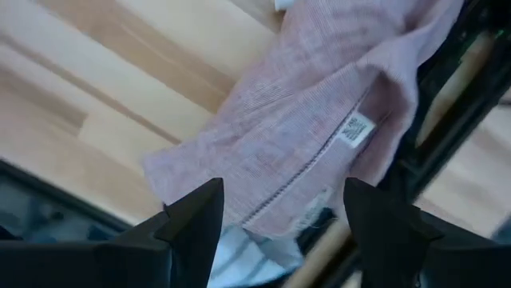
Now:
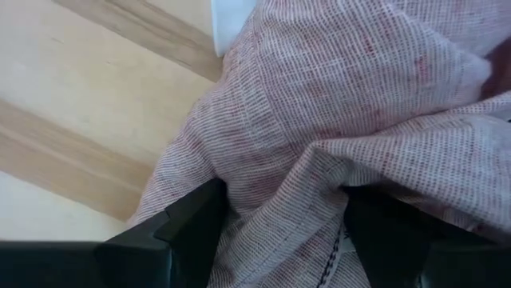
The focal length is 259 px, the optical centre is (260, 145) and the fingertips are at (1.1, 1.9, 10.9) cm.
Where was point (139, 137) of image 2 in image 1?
[222, 56]
